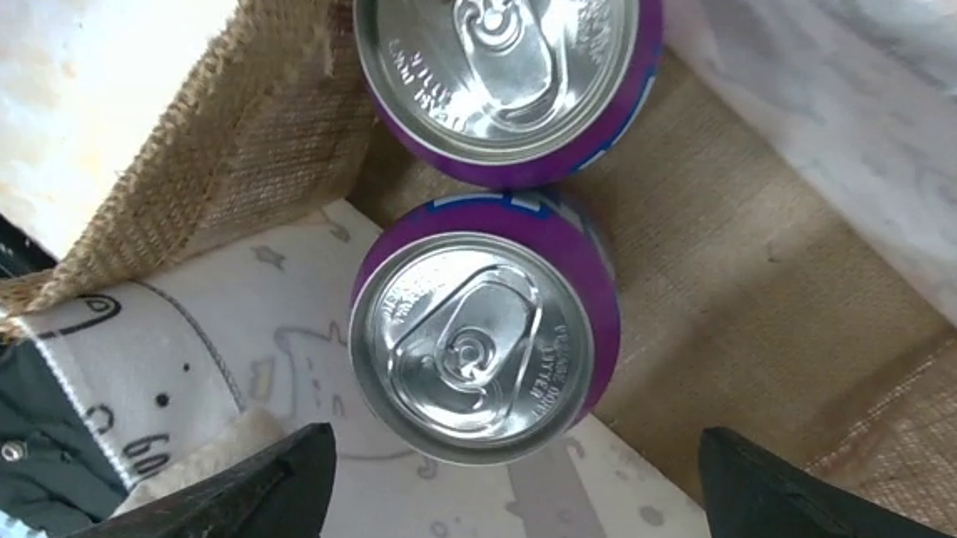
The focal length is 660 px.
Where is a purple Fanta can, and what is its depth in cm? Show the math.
Position in the image: (485, 328)
Endpoints: (349, 347), (619, 309)
Apparent size = sqrt((619 - 349)^2 + (347 - 309)^2) = 273 px
Physical size ≈ 6.2 cm
Depth = focal length * physical size / apparent size = 660 * 6.2 / 273 = 15.0 cm
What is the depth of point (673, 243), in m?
0.244
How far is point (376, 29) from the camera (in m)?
0.124
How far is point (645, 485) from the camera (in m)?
0.235
